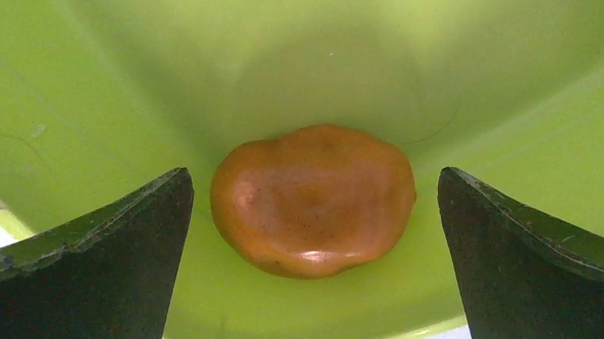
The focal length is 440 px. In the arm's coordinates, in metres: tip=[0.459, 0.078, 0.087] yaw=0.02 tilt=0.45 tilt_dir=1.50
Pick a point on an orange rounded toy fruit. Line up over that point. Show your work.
Orange rounded toy fruit: at (314, 187)
Spot straight below the gripper: (309, 99)
Offset right in the image ≈ 0.001 m
Offset up in the image ≈ -0.019 m
Image right, in the arm's axes = (cos(yaw), sin(yaw)) = (cos(0.02), sin(0.02)) = (1.000, 0.020)
Image up, in the arm's axes = (-sin(yaw), cos(yaw)) = (-0.020, 1.000)
Move = offset right · image right + offset up · image up = 0.001 · (1.000, 0.020) + (-0.019) · (-0.020, 1.000) = (0.001, -0.019) m
Target = tip + move = (0.459, 0.078) + (0.001, -0.019) = (0.460, 0.059) m
Length of the move = √(0.001² + (-0.019)²) = 0.019 m
Lined up to begin with (within 0.02 m)? 0.019 < 0.02, so yes
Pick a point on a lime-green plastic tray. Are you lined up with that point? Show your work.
Lime-green plastic tray: at (135, 20)
Spot straight below the gripper: (309, 99)
Offset right in the image ≈ -0.075 m
Offset up in the image ≈ 0.039 m
Image right, in the arm's axes = (cos(yaw), sin(yaw)) = (cos(0.02), sin(0.02)) = (1.000, 0.020)
Image up, in the arm's axes = (-sin(yaw), cos(yaw)) = (-0.020, 1.000)
Move = offset right · image right + offset up · image up = -0.075 · (1.000, 0.020) + 0.039 · (-0.020, 1.000) = (-0.076, 0.037) m
Target = tip + move = (0.459, 0.078) + (-0.076, 0.037) = (0.383, 0.115) m
Length of the move = √((-0.076)² + 0.037²) = 0.085 m
Lined up (within 0.02 m)? 0.085 ≥ 0.02, so no
